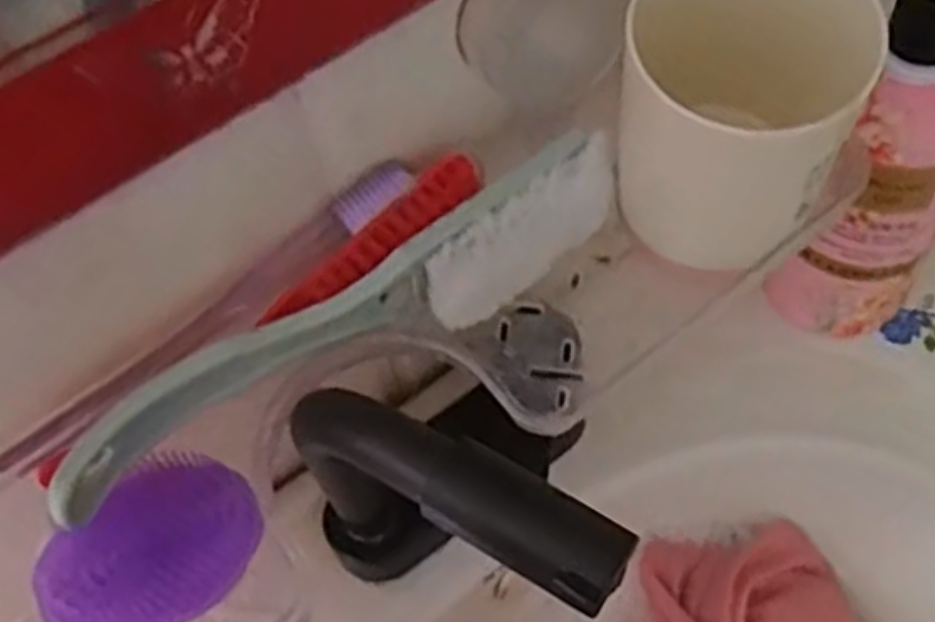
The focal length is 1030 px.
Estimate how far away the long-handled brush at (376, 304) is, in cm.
36.6
